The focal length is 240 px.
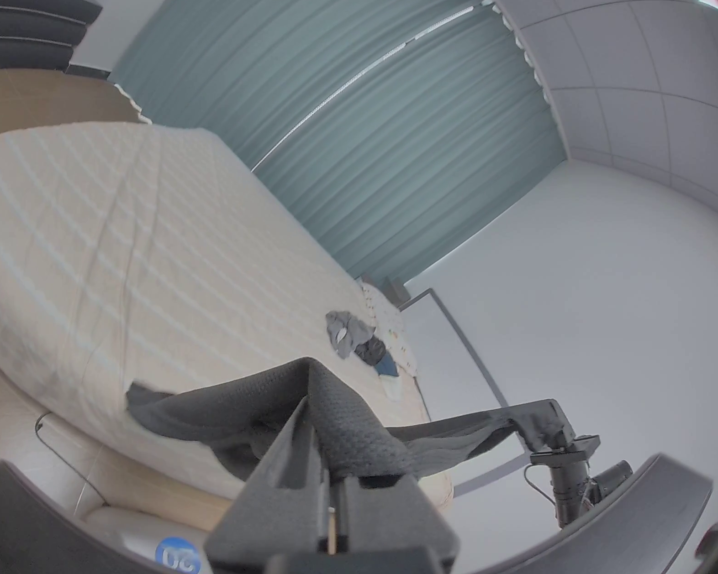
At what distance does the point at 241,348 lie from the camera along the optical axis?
1.663 ft

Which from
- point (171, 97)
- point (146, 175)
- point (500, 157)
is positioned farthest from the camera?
point (500, 157)

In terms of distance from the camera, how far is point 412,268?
7.470 feet

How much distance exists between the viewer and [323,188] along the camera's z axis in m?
1.739

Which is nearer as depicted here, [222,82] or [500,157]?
[222,82]

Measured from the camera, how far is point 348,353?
0.914 meters

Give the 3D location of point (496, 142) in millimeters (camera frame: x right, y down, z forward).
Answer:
(1229, -1225, 1705)

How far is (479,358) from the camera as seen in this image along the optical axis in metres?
1.381

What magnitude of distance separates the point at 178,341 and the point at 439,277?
80.63 inches

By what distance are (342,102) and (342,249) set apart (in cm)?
118.1

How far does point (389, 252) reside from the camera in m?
2.139

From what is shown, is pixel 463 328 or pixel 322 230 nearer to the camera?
pixel 463 328

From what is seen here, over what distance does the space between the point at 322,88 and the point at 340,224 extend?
1.067 metres

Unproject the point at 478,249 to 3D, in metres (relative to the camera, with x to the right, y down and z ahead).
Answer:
(1.073, -0.321, 2.008)

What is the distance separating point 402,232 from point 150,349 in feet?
6.518

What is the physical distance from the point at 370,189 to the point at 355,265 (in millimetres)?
694

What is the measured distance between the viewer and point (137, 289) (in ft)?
1.081

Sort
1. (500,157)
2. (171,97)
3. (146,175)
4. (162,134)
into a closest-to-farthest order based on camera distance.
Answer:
(146,175), (162,134), (171,97), (500,157)

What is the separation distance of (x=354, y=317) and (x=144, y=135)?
3.619 ft

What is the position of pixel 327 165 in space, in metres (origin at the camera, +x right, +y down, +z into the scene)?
(-0.222, -0.922, 1.648)

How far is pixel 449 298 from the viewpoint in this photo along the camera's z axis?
73.74 inches

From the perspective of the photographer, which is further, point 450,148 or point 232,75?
point 450,148

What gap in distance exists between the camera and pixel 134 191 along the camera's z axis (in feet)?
1.328
